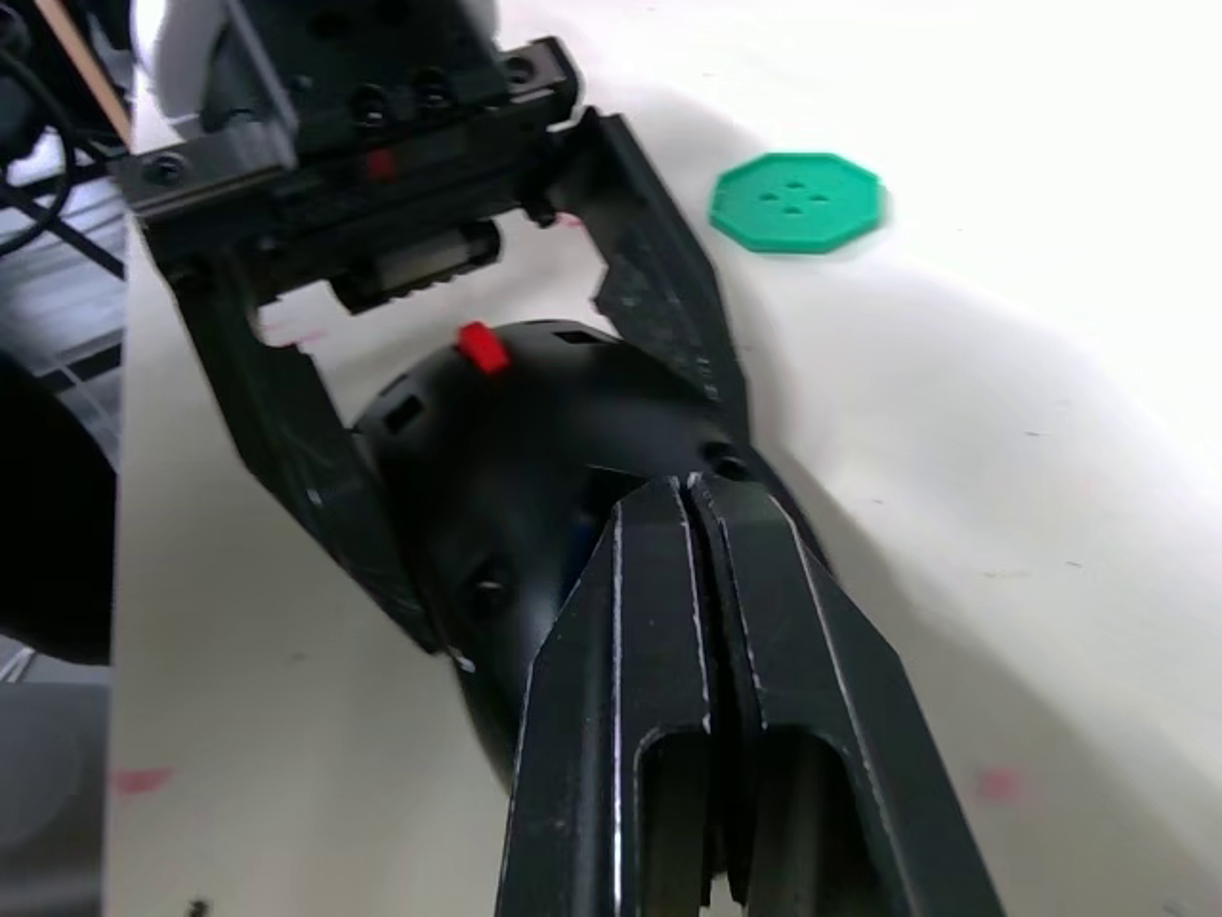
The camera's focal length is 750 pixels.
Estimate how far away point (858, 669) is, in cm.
6.2
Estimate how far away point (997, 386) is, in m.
0.15
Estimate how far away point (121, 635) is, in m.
0.14
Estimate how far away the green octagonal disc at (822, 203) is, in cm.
19.9
